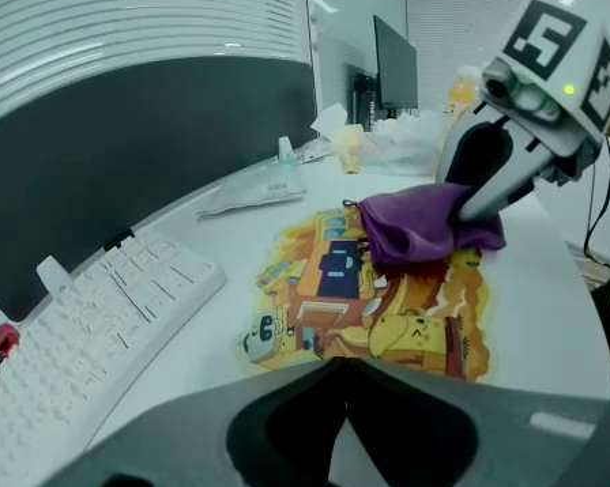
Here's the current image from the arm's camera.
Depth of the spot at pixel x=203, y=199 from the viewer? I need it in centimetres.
38.7 centimetres
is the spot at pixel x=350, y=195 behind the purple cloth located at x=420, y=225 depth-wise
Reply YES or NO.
YES
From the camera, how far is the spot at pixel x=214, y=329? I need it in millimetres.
147 millimetres
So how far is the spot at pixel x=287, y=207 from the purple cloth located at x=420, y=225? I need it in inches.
7.3 inches
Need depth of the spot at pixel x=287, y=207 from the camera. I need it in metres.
0.291 metres
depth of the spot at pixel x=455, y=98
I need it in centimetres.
28.2 centimetres
